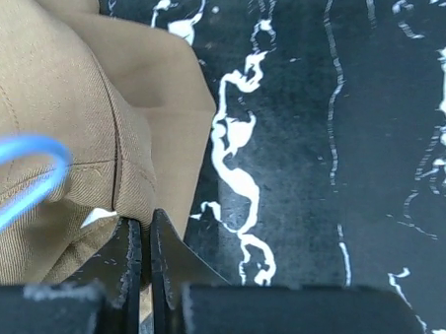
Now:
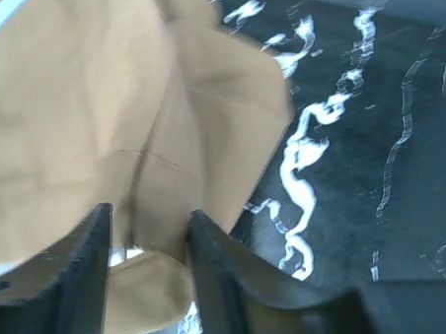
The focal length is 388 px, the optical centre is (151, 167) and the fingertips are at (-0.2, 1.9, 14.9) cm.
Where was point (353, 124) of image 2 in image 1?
[282, 84]
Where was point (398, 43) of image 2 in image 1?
out of view
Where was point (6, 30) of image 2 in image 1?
out of view
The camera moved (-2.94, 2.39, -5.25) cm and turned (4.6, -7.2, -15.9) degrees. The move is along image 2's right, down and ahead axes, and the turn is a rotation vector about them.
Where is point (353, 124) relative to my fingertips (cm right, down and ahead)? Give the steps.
In image 1: (282, 84)
Lens distortion: small
Corrected for the turn = (282, 84) rotated by (-4.6, 7.2, 15.9) degrees = (351, 160)
Shift in y = 160 - 124 = 36 px
Pixels from centre = 160 - 167 = -7 px
Depth = (focal length * move down - pixels from centre * move ahead) / shift = (388 * 2.39 - (-7) * (-5.25)) / 36 = (927.32 - 36.75) / 36 = 890.57 / 36 = 24.7 cm
Right of the camera ≈ 13.0 cm
Down from the camera ≈ -2.8 cm
Offset = (right, down, depth) - fingertips = (13.0, -2.8, 24.7) - (-0.2, 1.9, 14.9) = (13.2, -4.7, 9.8) cm
Is that point where the fingertips would close? no
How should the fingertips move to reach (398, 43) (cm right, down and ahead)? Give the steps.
In image 1: out of view, so can't triangulate
Depth by eye ≈ 25.1 cm
Right of the camera ≈ 16.2 cm
Down from the camera ≈ -8.2 cm
Offset = (right, down, depth) - fingertips = (16.2, -8.2, 25.1) - (-0.2, 1.9, 14.9) = (16.4, -10.1, 10.2) cm
Is that point where the fingertips would close? no
